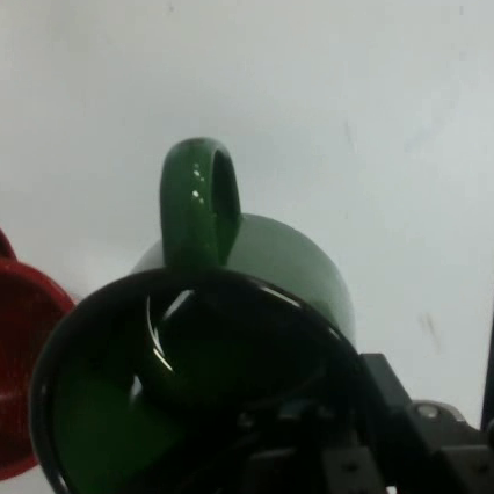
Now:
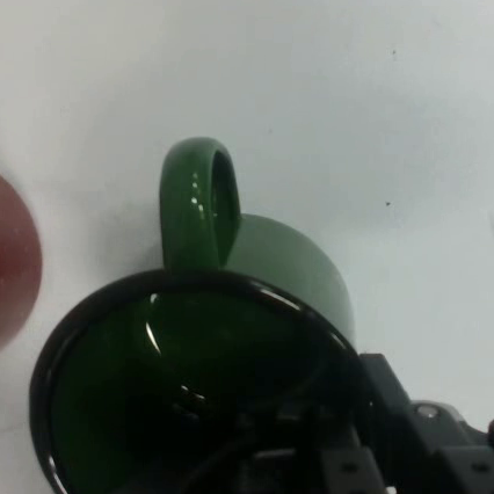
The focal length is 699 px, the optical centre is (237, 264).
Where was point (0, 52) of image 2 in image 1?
[88, 222]
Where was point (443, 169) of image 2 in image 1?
[386, 287]
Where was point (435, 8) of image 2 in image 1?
[370, 189]
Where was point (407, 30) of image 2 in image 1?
[354, 202]
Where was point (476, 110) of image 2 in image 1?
[401, 249]
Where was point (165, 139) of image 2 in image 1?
hidden
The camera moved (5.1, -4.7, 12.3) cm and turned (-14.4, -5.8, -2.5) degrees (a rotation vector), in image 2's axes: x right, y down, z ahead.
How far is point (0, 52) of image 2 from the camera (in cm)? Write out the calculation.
Same point in image 1: (88, 222)
Lens distortion: small
With the camera's turn undone = (88, 222) rotated by (14.4, 5.8, 2.5) degrees = (161, 36)
Parallax in x = 161 - 0 = 161 px
Pixels from centre = 161 - 237 = -76 px
Depth = (focal length * move right - pixels from centre * move ahead) / parallax = (699 * 5.1 - (-76) * 12.3) / 161 = (3564.9 - (-934.8)) / 161 = 4499.7 / 161 = 27.9 cm
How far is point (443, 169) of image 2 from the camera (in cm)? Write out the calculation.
Same point in image 1: (386, 287)
Lens distortion: small
With the camera's turn undone = (386, 287) rotated by (14.4, 5.8, 2.5) degrees = (469, 115)
Parallax in y = 115 - 169 = -54 px
Pixels from centre = 115 - 264 = -149 px
Depth = (focal length * move down - pixels from centre * move ahead) / parallax = (699 * (-4.7) - (-149) * 12.3) / (-54) = (-3285.3 - (-1832.7)) / (-54) = -1452.6 / (-54) = 26.9 cm
